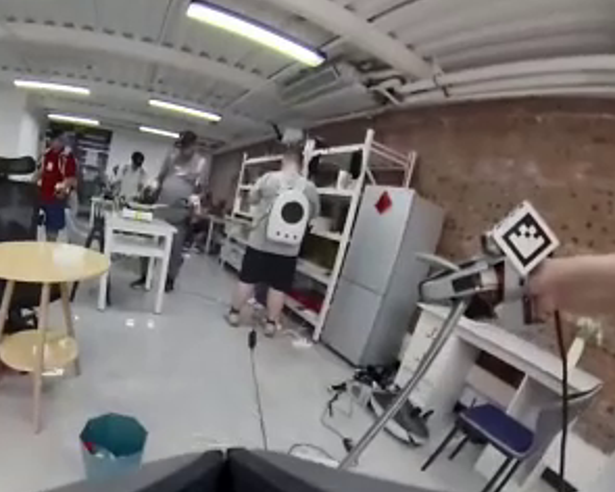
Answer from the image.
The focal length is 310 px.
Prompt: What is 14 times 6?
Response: 14 times 6 is 84.

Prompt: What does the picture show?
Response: It shows an indoor workspace where several people stand among tables and shelves, with a person wearing a white backpack facing away and an arm reaching in from the right near a black-and-white square marker.

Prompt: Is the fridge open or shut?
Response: The fridge is shut.

Prompt: Answer this for the image: the surface at x=236, y=261 closer to the camera than the round table at x=38, y=265?
Response: no

Prompt: How far is the surface at x=230, y=184 from where the picture was taken?
Response: 6.13 m or so.

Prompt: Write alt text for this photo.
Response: Wide-angle view of a busy workshop with several people, white shelves, a grey fridge and a brick wall.

Prompt: Could you work out the distance between the surface at x=365, y=228 and the round table at x=38, y=265?
Response: I get 2.37 m.

